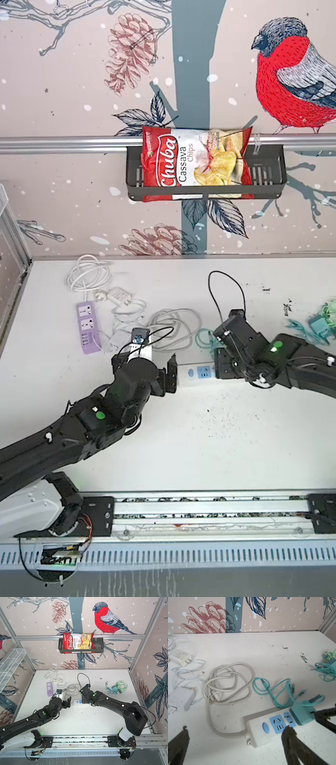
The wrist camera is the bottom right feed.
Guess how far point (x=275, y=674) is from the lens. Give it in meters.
around 0.374m

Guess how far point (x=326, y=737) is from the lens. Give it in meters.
around 0.284m

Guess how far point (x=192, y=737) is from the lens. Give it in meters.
around 0.196m

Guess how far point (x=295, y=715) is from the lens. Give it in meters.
around 0.251m

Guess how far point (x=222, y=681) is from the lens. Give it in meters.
around 0.300m

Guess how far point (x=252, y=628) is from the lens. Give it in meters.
around 0.550m

